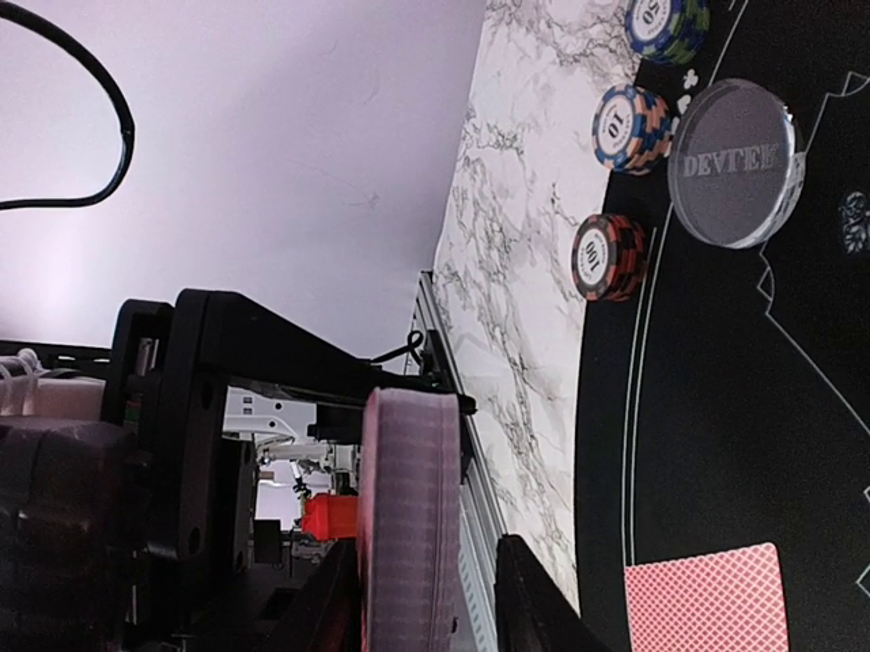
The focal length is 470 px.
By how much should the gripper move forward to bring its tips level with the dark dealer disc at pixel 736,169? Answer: Approximately 3.0 in
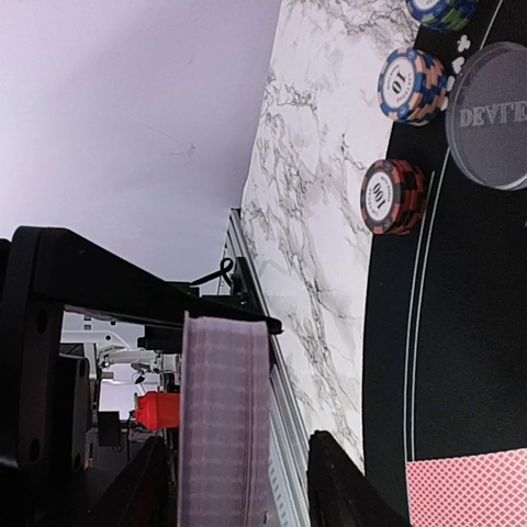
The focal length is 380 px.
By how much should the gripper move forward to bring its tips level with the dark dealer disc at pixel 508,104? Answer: Approximately 2.5 in
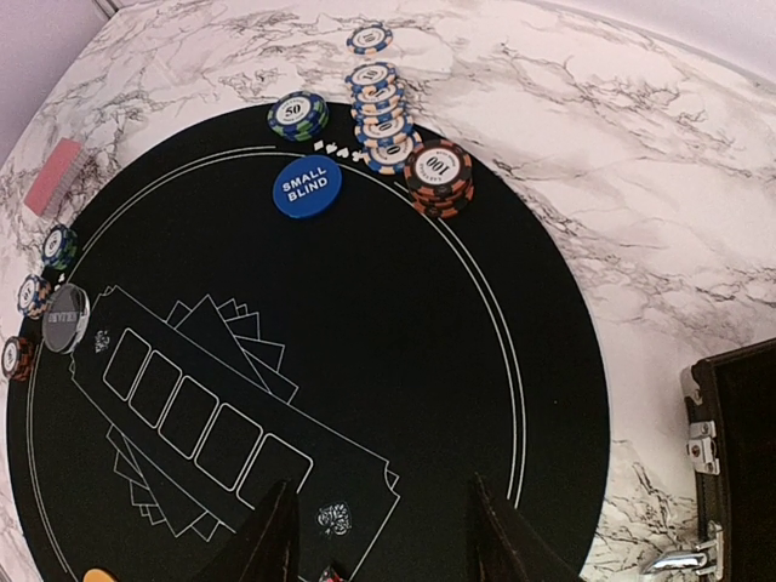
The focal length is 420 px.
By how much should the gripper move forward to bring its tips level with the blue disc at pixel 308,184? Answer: Approximately 8.3 in
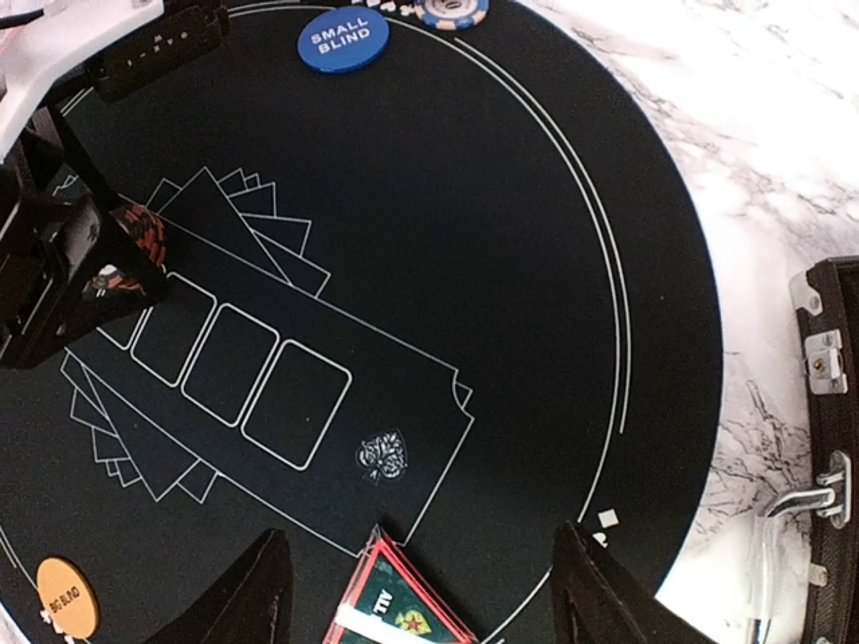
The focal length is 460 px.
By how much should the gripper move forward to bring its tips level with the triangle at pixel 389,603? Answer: Approximately 1.3 in
